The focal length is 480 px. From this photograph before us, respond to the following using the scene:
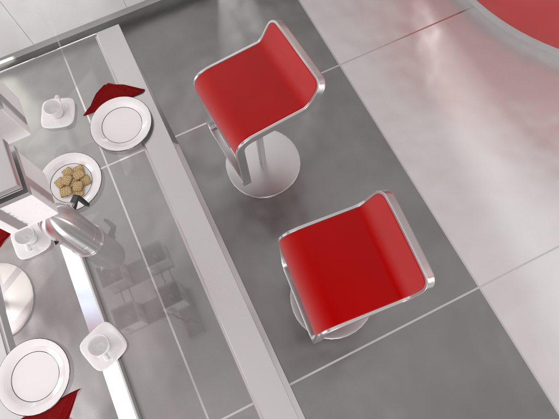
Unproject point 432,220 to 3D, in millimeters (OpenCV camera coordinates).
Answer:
(817, 57, 2584)

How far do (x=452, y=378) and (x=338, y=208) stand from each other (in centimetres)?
101

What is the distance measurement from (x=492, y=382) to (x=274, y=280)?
1.15m

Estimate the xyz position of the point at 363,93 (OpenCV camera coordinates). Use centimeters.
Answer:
(50, -69, 286)

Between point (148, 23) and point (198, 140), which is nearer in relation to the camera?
point (198, 140)

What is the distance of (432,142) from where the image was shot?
274 cm

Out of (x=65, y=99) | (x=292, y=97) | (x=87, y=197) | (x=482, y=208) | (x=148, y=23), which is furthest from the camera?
(x=148, y=23)

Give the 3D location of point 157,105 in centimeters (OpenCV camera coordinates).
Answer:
(-60, -51, 236)

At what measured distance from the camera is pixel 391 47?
2953 millimetres

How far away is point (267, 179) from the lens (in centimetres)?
268

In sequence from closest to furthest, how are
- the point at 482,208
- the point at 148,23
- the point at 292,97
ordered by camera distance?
the point at 292,97 < the point at 482,208 < the point at 148,23

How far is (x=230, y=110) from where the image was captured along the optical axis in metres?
2.00

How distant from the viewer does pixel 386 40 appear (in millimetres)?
2971

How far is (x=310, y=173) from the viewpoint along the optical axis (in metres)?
2.70

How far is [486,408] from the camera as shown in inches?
89.5

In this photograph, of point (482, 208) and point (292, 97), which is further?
point (482, 208)

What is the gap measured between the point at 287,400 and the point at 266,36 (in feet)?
4.79

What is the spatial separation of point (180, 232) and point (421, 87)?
191 cm

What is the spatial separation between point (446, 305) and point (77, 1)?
265cm

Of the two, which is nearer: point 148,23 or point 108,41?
point 108,41

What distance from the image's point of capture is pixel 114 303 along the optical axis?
4.90ft

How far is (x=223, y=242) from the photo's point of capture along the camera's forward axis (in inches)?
101

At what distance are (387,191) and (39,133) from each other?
1.25m
